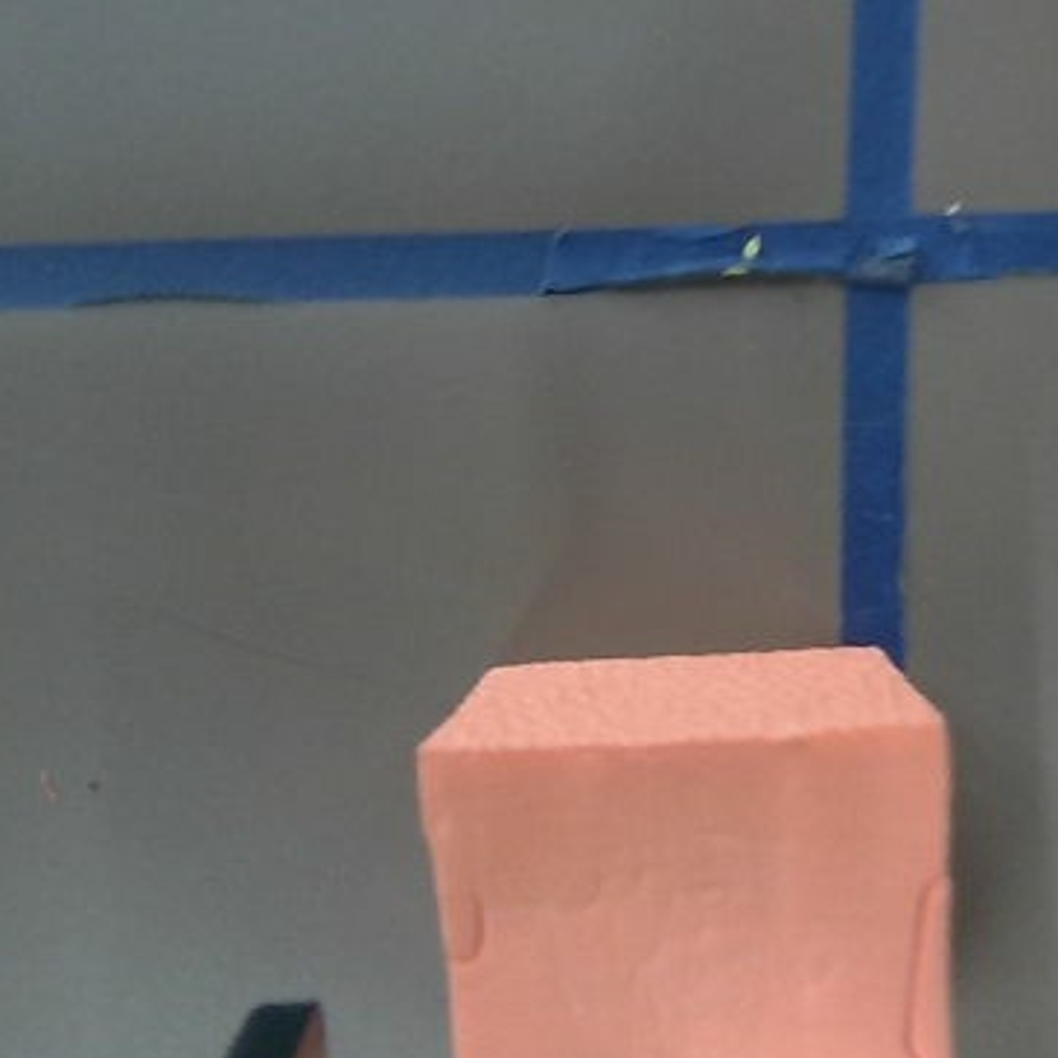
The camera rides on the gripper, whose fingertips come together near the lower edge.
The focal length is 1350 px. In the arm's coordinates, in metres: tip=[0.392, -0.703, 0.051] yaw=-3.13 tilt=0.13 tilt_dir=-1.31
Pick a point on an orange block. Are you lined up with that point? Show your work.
Orange block: pixel (692, 849)
Where the gripper would land: (730, 1027)
Error right in the picture ≈ -0.004 m
Error up in the picture ≈ 0.024 m
Picture right, in the arm's axes = (cos(yaw), sin(yaw)) = (cos(-3.13), sin(-3.13)) = (-1.000, -0.012)
Picture up, in the arm's axes = (-sin(yaw), cos(yaw)) = (0.012, -1.000)
Move = error right × picture right + error up × picture up = -0.004 × (-1.000, -0.012) + 0.024 × (0.012, -1.000) = (0.004, -0.024) m
Goal = tip + move = (0.392, -0.703) + (0.004, -0.024) = (0.396, -0.727) m
Distance to move = √(0.004² + (-0.024)²) = 0.024 m
Lined up (within 0.02 m)? 0.024 ≥ 0.02, so no
